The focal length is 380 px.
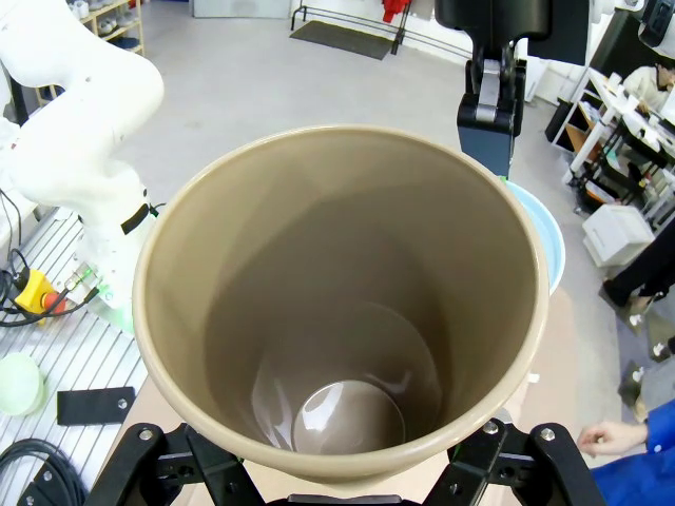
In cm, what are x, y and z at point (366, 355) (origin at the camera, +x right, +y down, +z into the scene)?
(1.1, 4.1, 16.4)

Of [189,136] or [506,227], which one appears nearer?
[506,227]

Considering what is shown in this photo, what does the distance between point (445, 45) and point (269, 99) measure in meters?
2.001

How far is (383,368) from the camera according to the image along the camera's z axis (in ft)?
0.537

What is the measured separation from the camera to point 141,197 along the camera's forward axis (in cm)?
51.9

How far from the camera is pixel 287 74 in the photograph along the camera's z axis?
261.7 cm

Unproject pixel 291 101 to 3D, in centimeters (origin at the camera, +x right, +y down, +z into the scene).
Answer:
(-33.5, -106.2, 238.4)

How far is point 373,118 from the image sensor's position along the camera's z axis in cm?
240.6

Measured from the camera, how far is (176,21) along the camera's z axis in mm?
3138

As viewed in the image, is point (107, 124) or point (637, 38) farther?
point (637, 38)

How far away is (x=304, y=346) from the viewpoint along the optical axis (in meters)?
0.158

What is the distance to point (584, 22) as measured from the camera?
4.86 inches

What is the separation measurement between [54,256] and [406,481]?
0.769 meters

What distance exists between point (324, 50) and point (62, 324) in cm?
312.4

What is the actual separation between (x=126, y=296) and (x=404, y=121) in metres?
2.245

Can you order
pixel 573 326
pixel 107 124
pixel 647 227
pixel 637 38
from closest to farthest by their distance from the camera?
1. pixel 107 124
2. pixel 573 326
3. pixel 647 227
4. pixel 637 38

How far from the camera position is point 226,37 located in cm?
295.3

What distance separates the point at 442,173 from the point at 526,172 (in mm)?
2642

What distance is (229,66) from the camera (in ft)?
8.544

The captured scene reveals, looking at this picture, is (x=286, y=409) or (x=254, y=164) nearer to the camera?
(x=254, y=164)

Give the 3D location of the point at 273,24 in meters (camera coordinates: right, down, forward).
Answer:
(-0.678, -2.350, 3.260)

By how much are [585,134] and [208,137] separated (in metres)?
2.708

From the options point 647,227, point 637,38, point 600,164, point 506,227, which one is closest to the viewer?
point 506,227
